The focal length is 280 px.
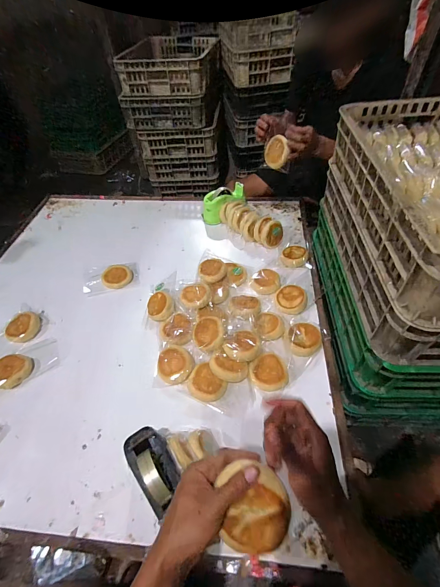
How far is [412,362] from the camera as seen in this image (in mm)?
530

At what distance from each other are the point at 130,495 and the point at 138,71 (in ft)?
5.312

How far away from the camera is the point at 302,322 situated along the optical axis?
2.565ft

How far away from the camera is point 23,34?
112.7 centimetres

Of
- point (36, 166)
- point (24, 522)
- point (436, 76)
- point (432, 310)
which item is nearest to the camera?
point (432, 310)

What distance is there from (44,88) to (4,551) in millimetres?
1679

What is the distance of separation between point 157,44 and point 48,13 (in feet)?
1.944

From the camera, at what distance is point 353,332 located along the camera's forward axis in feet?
2.179

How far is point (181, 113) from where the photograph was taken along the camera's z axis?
4.573ft

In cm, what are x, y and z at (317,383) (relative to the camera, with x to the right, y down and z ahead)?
(24.3, 22.5, 69.2)

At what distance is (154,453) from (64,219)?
99.7 centimetres

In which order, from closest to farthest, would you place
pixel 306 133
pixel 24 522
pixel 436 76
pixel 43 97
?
pixel 24 522 → pixel 306 133 → pixel 43 97 → pixel 436 76

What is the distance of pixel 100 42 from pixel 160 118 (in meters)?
0.385

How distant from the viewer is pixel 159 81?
51.44 inches

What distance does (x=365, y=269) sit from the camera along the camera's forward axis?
0.586m

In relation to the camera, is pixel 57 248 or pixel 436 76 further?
pixel 436 76

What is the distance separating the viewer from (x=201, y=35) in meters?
1.497

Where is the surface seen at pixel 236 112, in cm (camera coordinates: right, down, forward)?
(8.7, -92.7, 142.5)

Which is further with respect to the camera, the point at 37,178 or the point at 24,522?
the point at 37,178

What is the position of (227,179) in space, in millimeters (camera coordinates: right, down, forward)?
(45, -676, 1643)

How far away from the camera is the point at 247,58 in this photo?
3.911 feet

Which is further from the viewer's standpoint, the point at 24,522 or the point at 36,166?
the point at 36,166

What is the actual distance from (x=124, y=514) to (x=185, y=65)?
161.8 cm
